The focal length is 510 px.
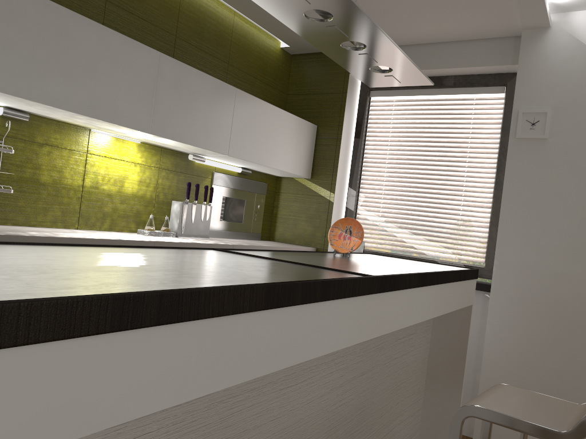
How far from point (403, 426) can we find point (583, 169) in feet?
6.01

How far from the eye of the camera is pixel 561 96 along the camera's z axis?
3.10 m

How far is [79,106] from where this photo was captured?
89.7 inches

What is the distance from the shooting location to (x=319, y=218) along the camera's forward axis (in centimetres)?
404

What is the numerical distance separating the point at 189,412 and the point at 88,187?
74.3 inches

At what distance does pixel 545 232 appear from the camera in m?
3.09

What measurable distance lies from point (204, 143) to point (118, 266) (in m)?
2.01

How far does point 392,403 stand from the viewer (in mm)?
2432

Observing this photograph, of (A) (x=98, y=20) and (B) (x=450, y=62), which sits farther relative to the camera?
(B) (x=450, y=62)

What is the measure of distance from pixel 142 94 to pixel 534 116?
2.34 meters

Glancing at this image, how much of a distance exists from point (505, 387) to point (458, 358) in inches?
34.8

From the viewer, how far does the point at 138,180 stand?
303 cm

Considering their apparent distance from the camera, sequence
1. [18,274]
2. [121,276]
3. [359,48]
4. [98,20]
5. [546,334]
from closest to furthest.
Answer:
[18,274] < [121,276] < [359,48] < [98,20] < [546,334]

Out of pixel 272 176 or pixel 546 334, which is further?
pixel 272 176

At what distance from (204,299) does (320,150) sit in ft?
10.8

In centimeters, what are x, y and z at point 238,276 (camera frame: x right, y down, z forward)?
(-12, 13, 114)

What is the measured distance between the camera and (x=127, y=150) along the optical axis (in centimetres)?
294

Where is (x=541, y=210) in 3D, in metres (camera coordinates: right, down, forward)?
(1.52, -0.06, 3.12)

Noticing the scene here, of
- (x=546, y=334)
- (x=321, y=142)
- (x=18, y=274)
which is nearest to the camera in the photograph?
(x=18, y=274)

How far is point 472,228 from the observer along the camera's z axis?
3622 millimetres

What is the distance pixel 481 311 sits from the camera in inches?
132

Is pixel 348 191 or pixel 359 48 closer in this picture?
pixel 359 48

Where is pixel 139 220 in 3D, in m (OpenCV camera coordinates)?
(-0.93, 0.01, 3.07)
